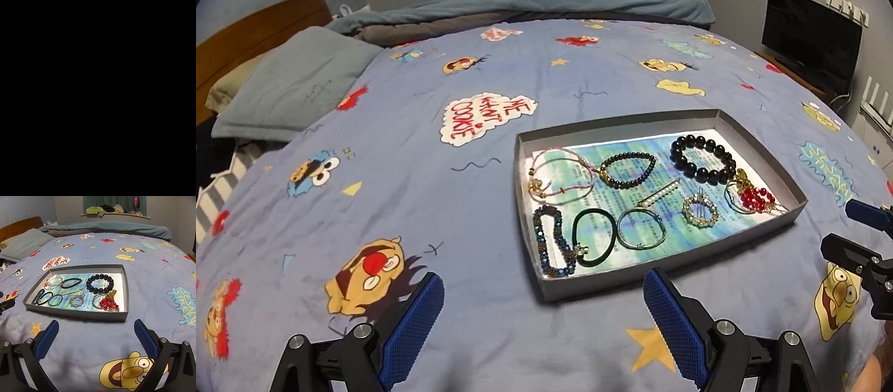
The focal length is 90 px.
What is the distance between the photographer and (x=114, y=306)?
217mm

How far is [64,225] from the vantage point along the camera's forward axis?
1003 millimetres

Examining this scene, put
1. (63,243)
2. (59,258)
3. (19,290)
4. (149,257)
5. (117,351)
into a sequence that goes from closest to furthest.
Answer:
(117,351)
(19,290)
(149,257)
(59,258)
(63,243)

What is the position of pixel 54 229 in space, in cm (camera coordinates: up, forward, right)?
(91.6, 99.1, -60.1)

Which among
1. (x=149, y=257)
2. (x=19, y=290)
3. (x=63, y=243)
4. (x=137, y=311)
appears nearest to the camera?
(x=137, y=311)

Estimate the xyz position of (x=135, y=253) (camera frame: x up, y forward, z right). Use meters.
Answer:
(0.222, 0.454, 0.205)

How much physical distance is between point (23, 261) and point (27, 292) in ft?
1.538

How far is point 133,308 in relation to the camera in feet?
0.691

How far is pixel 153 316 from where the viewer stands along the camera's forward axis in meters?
0.187

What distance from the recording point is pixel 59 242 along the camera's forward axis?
2.565 ft

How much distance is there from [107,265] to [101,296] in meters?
0.123

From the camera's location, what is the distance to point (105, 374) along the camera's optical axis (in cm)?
12.1

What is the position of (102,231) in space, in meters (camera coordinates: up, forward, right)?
(0.760, 0.970, 0.055)

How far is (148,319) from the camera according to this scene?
7.22 inches

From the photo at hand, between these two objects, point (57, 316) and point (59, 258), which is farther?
point (59, 258)

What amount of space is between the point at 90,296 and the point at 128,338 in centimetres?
14.5

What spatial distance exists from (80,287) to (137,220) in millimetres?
2284

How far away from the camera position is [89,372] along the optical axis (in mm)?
126

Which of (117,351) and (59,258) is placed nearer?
(117,351)

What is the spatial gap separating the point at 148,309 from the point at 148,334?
146 millimetres

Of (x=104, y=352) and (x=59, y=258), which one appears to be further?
(x=59, y=258)

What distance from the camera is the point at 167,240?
77.8 cm

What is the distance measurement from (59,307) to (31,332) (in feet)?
0.351
